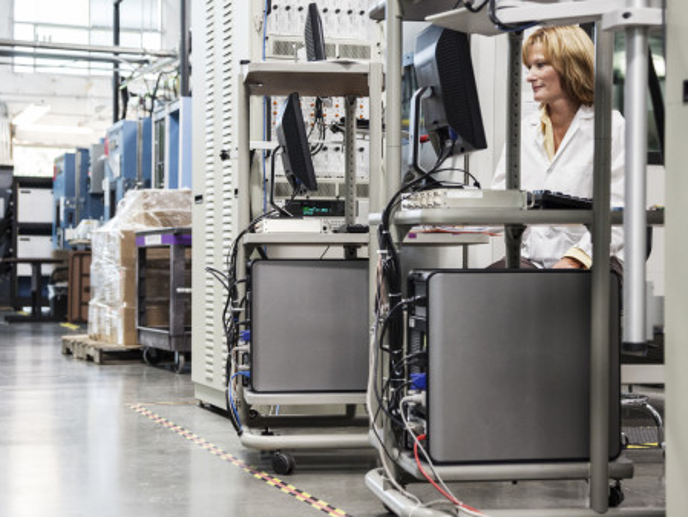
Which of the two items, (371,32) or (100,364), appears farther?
(100,364)

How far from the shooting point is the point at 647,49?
184 centimetres

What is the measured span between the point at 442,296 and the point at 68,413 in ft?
9.34

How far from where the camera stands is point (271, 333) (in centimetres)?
344

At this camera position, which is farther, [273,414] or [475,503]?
[273,414]

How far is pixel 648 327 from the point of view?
205 centimetres

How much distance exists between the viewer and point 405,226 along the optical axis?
2.54 m

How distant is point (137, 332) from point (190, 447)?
3.38 meters

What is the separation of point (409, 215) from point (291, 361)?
47.3 inches

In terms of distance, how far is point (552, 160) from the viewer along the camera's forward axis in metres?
3.00

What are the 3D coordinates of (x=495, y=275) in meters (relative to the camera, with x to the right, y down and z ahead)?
(0.35, 0.04, 2.40)

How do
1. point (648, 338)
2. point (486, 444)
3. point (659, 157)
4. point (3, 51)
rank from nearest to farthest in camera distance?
point (648, 338)
point (486, 444)
point (659, 157)
point (3, 51)

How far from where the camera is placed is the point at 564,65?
3.00 m

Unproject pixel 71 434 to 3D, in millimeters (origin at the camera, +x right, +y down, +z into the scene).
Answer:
(-1089, 704, 4106)

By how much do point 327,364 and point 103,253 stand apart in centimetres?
421

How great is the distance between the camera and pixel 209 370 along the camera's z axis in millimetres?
4771

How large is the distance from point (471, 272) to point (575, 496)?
950 millimetres

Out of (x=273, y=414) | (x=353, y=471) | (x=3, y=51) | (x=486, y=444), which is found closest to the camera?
(x=486, y=444)

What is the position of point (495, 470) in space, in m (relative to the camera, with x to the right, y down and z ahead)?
(0.35, 0.49, 2.39)

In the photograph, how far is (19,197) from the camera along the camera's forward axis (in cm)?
1395

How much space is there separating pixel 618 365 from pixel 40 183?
41.5 feet

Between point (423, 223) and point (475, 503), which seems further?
point (475, 503)

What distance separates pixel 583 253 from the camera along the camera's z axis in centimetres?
276
